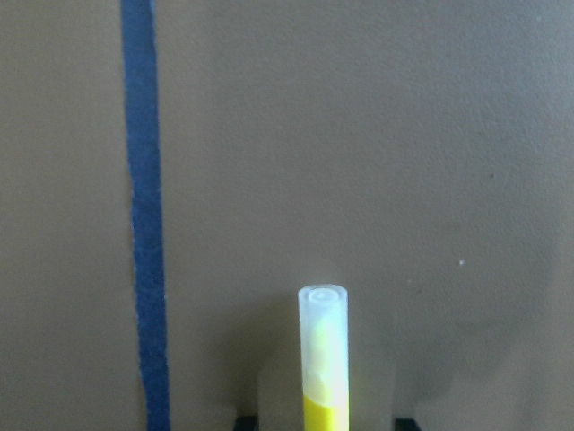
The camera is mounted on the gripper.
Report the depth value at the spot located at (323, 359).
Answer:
0.136 m.
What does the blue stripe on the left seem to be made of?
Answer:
It looks like a strip of blue tape stuck to the surface.
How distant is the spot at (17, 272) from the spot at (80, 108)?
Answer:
0.059 m.
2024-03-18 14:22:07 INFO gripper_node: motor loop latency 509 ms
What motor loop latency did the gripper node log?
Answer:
The gripper node logged a motor loop latency of 509 ms.
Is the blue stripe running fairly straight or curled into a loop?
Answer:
It runs fairly straight from the top of the photo to the bottom.
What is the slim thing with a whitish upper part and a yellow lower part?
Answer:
I can't be sure what it is, but it's a slim cylinder with a pale, translucent-looking end and a bright yellow part below, perhaps a pen or marker.
